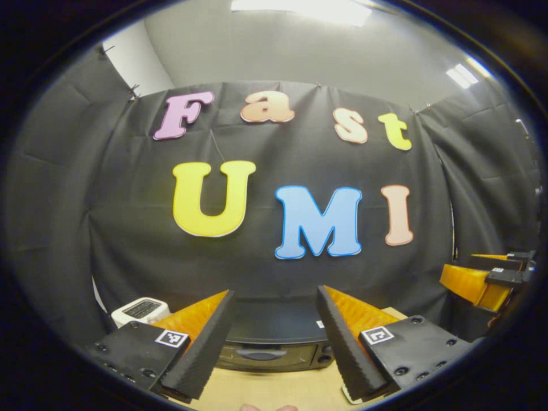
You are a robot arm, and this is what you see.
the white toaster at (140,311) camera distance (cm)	39
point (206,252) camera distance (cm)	65
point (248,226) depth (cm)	69
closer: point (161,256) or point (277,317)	point (277,317)
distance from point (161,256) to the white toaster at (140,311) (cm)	29
